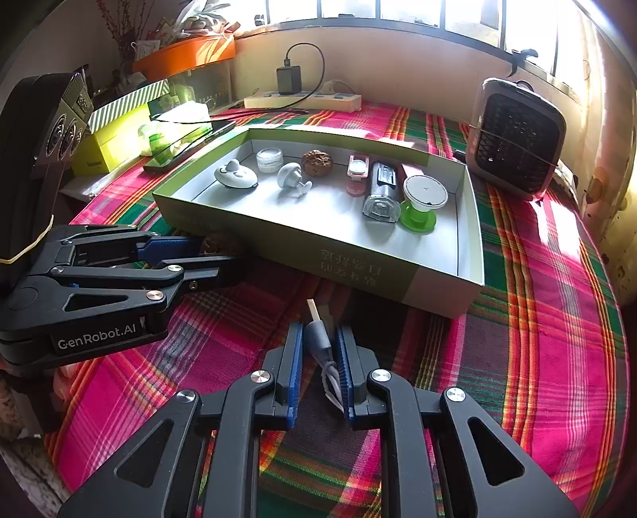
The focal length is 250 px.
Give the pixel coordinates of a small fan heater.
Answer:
(516, 140)

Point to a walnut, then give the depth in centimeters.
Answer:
(317,161), 20.9 centimeters

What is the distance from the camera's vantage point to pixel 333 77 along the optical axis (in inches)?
17.58

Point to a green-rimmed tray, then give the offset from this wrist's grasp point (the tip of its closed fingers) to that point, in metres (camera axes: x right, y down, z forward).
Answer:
(472, 207), offset (0.110, -0.079, 0.017)

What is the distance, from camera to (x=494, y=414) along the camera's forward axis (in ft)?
0.292

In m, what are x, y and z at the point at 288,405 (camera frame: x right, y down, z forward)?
(-0.009, 0.043, 0.068)

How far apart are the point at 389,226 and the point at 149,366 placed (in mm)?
192

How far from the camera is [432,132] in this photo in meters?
0.339

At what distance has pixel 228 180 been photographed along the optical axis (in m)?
0.199

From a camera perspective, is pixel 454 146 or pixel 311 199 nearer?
pixel 311 199

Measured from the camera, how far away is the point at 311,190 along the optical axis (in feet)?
0.691

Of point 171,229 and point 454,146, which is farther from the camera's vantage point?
point 454,146

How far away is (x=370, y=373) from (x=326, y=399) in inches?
1.69

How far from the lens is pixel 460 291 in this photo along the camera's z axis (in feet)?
0.355

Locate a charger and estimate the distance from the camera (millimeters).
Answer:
[288,80], 398 millimeters

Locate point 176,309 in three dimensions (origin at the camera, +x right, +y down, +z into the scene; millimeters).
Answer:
(-91, 28, 140)

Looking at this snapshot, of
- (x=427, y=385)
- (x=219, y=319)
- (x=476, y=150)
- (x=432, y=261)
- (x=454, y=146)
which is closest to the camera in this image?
(x=427, y=385)

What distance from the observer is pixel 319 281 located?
0.496ft

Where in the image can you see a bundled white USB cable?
[323,351]

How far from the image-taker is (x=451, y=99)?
0.377 metres

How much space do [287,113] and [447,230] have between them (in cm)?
37.8

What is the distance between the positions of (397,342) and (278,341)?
65 millimetres
